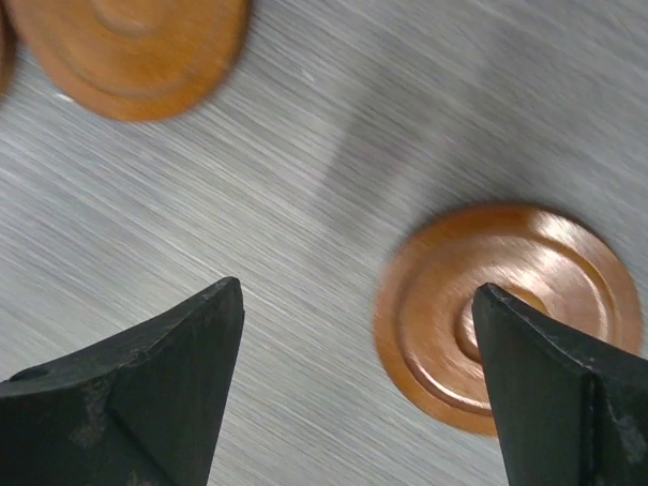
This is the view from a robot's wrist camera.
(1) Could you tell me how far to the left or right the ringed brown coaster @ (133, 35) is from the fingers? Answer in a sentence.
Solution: I need to move sideways to line up with the ringed brown coaster @ (133, 35), and the move is 3.7 inches to the left.
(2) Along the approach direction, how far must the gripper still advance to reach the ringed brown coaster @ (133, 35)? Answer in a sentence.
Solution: Moving straight along its axis, the tool tip reaches the level of the ringed brown coaster @ (133, 35) after 4.1 inches.
